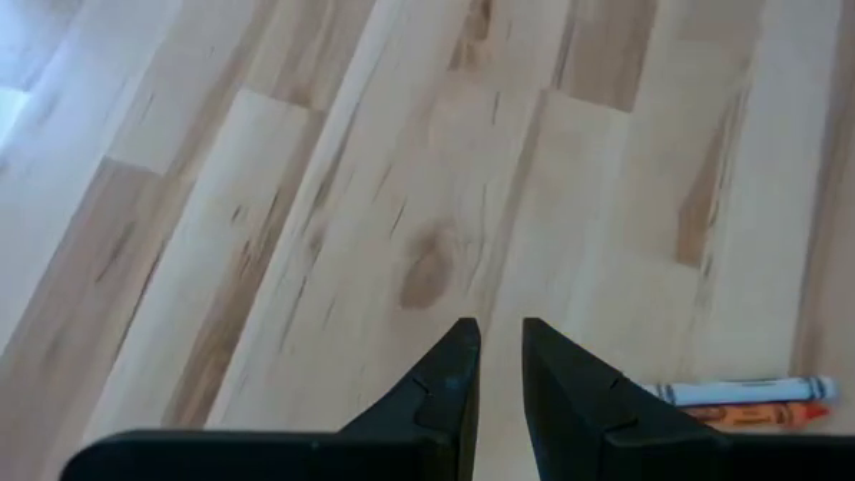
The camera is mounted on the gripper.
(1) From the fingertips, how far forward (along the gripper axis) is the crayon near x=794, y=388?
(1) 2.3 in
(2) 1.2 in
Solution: 1
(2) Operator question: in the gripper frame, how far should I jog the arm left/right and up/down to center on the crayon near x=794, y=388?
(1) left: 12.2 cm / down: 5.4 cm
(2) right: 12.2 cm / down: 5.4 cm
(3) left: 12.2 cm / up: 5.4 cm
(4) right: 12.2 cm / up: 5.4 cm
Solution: 2
